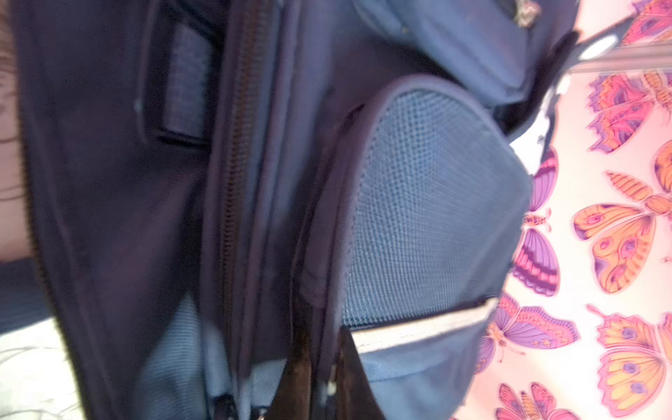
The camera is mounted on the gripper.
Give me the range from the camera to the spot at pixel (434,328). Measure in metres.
0.128 m.
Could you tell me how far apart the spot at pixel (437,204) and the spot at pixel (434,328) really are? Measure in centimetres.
7.1 cm.
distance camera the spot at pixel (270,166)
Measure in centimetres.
7.2 cm.
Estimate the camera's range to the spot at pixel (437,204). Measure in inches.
3.9 in.
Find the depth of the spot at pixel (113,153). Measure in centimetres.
7.0 cm.
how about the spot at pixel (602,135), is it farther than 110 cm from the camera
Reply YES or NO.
NO.
